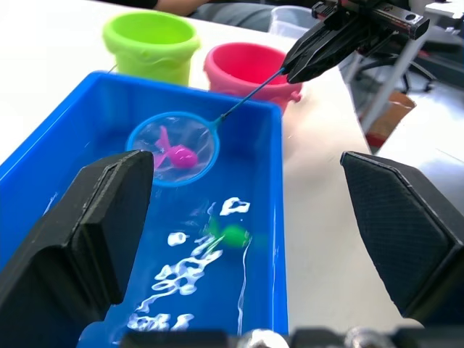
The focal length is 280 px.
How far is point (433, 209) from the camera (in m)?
0.061
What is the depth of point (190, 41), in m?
0.320
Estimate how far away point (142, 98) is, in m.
0.279
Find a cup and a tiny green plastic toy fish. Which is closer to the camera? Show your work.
Cup: at (150, 30), depth ≈ 37.4 cm
Tiny green plastic toy fish: at (234, 235), depth ≈ 23.6 cm
Depths: 23.6 < 37.4
Closer to the camera: tiny green plastic toy fish
